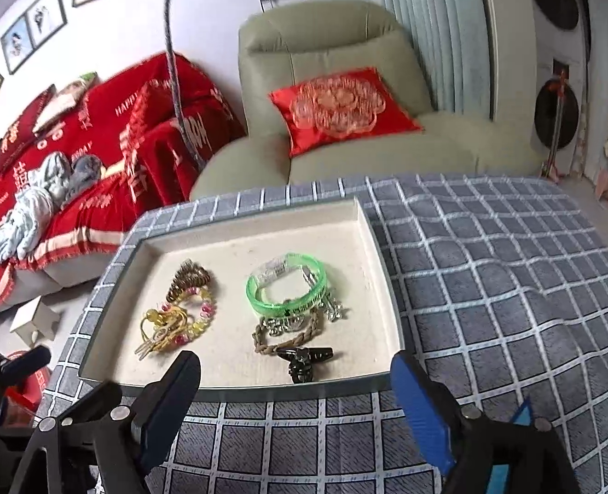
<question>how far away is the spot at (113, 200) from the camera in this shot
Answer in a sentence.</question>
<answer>It's about 34.5 in away.</answer>
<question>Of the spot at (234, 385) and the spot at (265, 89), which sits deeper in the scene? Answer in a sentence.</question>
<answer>The spot at (265, 89) is further.</answer>
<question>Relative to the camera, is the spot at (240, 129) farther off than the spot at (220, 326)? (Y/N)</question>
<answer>Y</answer>
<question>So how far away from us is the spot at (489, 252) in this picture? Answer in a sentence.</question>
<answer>I'd say 10.3 in.</answer>
